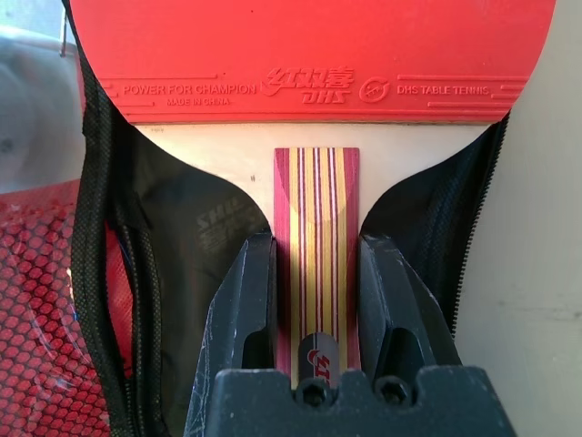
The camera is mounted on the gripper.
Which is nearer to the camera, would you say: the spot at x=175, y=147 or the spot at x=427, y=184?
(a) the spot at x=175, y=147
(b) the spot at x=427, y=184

(a)

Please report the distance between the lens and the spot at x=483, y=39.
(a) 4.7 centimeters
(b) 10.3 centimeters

(b)

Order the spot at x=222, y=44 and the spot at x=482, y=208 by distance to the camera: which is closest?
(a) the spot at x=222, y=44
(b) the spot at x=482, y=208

(a)

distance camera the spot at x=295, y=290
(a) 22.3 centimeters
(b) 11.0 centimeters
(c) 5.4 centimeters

(b)

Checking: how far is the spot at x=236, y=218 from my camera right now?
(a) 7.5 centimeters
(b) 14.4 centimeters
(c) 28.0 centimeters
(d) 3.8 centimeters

(b)

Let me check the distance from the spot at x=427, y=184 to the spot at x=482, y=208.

2.9 centimeters.

